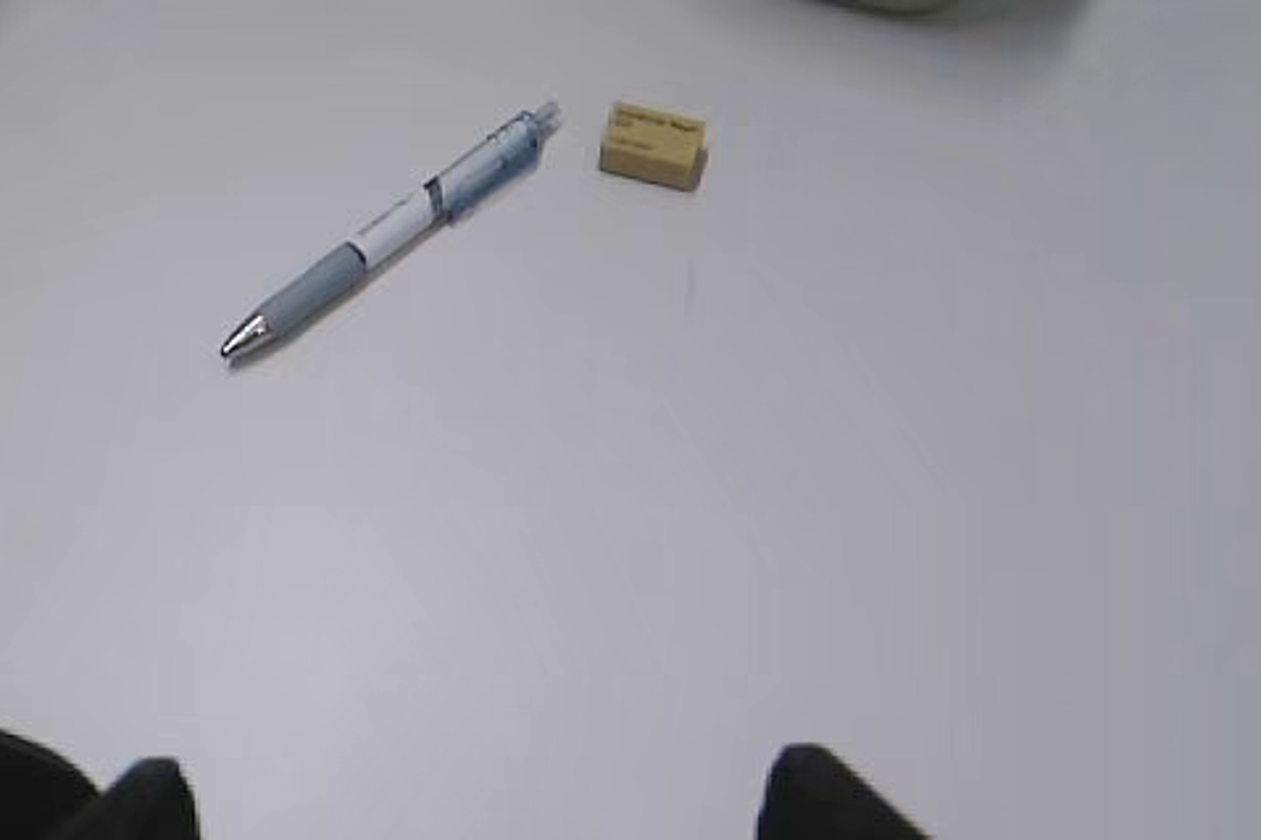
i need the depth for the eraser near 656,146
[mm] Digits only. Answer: 425
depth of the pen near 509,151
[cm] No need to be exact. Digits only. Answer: 43
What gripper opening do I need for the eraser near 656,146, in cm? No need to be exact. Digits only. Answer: 2
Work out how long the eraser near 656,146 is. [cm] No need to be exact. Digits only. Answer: 3
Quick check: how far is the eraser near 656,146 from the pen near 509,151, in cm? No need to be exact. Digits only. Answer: 5
